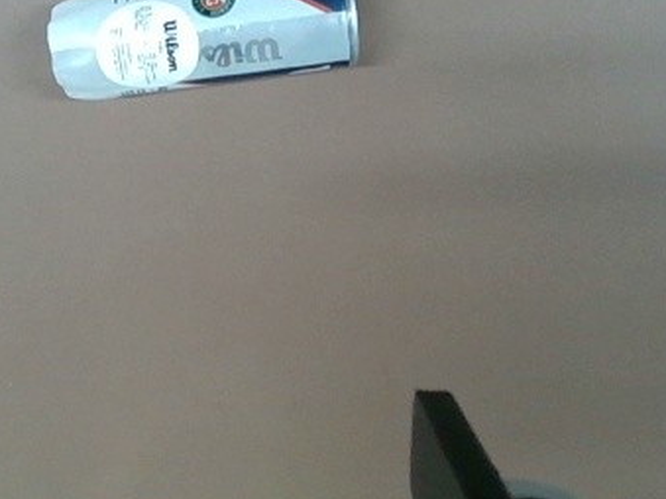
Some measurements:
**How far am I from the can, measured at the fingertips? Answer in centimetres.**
The gap is 37.7 cm.

